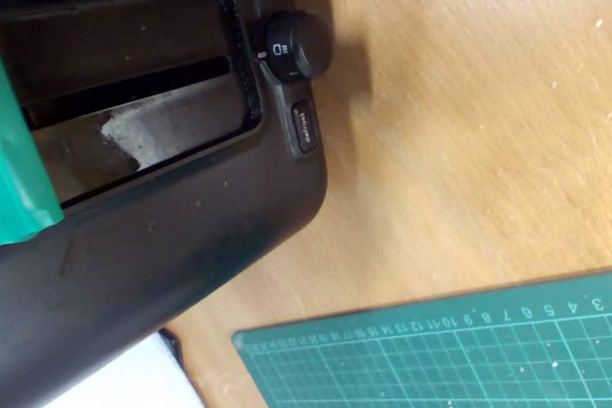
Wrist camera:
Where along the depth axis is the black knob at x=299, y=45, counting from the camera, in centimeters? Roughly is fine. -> Approx. 25 cm
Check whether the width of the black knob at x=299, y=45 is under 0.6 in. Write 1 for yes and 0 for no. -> 0
